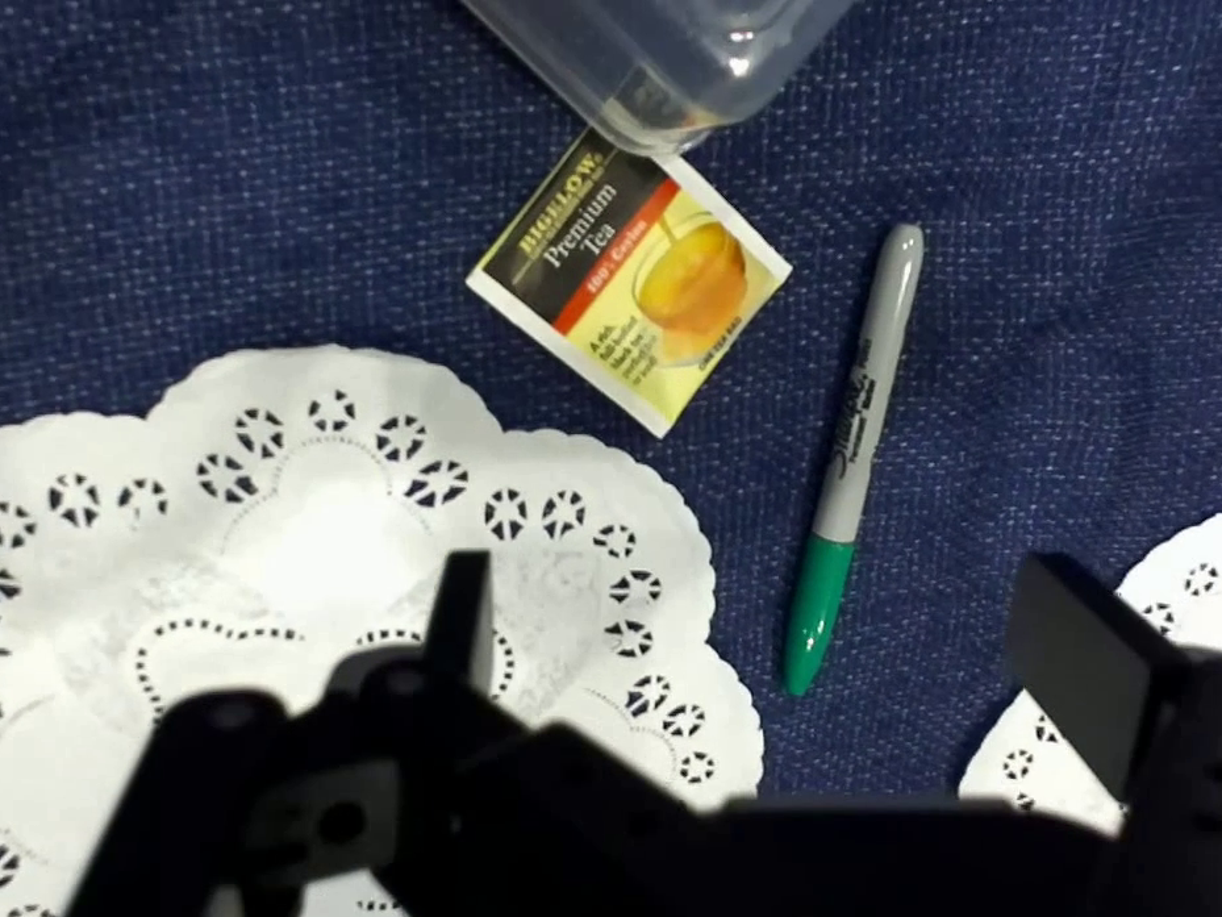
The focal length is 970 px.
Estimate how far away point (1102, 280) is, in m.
0.259
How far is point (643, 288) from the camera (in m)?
0.236
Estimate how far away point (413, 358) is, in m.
0.231
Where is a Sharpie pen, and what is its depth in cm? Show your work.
Location: (858, 442)
Opposite edges: (792, 695), (912, 223)
Apparent size = sqrt((912 - 792)^2 + (695 - 223)^2) = 487 px
Real size: about 13.2 cm
Depth = focal length * real size / apparent size = 970 * 13.2 / 487 = 26.3 cm
